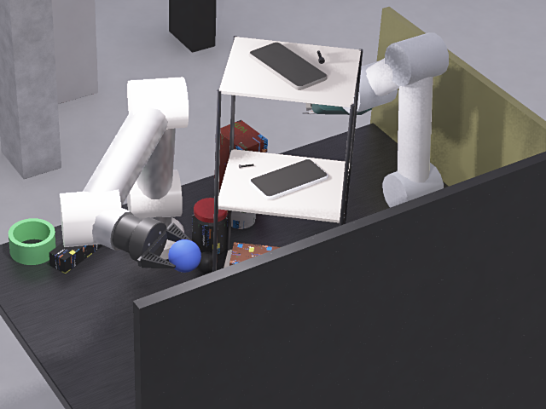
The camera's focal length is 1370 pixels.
the ball at [206, 262] further from lens than the surface at [12, 136]
(Y/N) N
What depth would a depth sensor at the camera report for the phone at [287, 66] in m? The camera is 2.46 m from the phone at [287, 66].
is the surface at [175, 99] closer than 1 m to the camera
(Y/N) N
